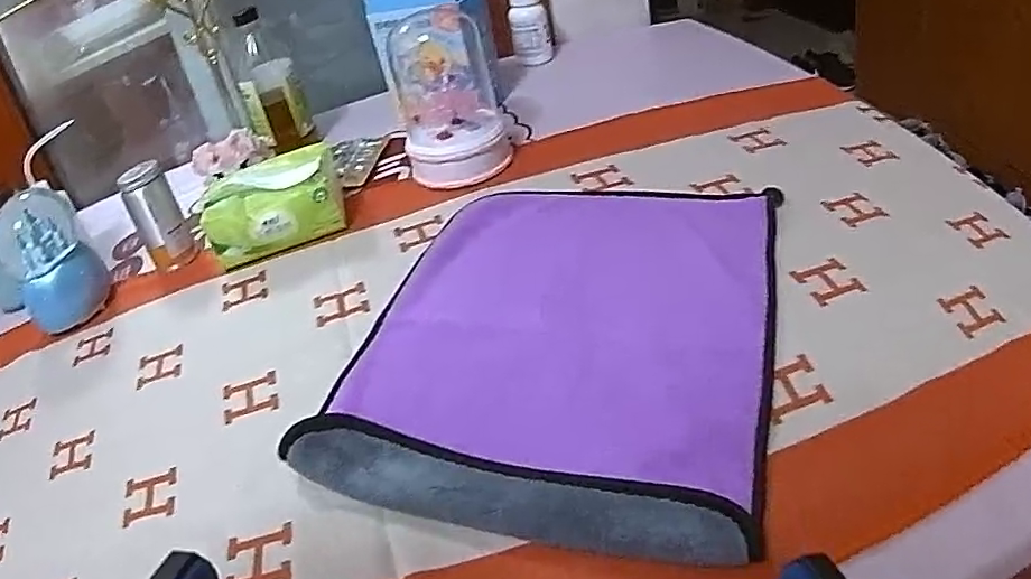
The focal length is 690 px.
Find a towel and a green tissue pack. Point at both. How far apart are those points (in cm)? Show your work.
Towel: at (586, 339), depth ≈ 47.5 cm
Green tissue pack: at (273, 220), depth ≈ 61.9 cm
Difference in the image plane ≈ 29.9 cm
Depth difference = 61.9 - 47.5 = 14.4 cm
Straight-line distance = sqrt(difference in the image plane^2 + depth difference^2) = sqrt(29.9^2 + 14.4^2) = 33.2 cm
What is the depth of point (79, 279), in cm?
61.9
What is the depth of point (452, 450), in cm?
42.5
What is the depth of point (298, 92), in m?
0.776
